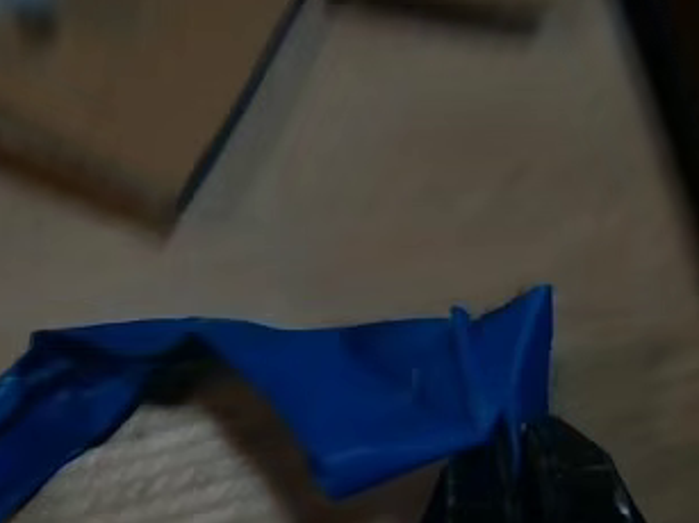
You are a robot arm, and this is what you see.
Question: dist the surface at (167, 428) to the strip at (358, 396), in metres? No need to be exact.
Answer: 0.04 m

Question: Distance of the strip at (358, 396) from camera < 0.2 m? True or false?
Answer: True

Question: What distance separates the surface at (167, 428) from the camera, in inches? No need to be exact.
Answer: 5 in

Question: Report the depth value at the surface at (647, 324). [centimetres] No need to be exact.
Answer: 15 cm

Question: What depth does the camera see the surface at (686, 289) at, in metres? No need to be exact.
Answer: 0.15 m

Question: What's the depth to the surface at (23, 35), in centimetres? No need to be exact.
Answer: 14 cm

